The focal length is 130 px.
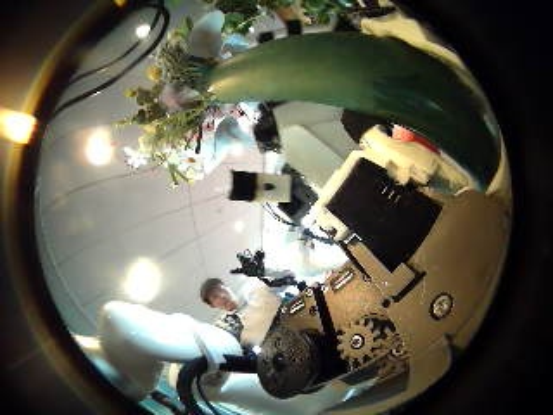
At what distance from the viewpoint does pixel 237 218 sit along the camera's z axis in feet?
8.41

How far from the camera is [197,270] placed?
70.94 inches

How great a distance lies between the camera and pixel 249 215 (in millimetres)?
2912

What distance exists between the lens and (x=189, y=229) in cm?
162.0

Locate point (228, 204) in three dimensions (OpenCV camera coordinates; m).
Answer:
(-0.780, 0.012, 2.280)

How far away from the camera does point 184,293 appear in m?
1.54

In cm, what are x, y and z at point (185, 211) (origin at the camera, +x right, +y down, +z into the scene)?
(-115.4, 10.1, 154.4)

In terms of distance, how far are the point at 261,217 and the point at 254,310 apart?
2.80 m

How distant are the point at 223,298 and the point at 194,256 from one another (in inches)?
55.02

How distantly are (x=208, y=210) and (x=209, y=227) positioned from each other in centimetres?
28.9

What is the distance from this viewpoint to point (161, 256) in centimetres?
124.9

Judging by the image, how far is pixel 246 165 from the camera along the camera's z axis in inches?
99.37

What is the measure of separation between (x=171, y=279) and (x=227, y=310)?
135.7cm

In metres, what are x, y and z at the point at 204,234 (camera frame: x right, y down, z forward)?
(-1.058, 0.470, 1.879)

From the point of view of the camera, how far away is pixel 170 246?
136.6 centimetres

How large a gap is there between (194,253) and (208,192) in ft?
3.12

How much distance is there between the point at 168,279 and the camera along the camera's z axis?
4.339ft
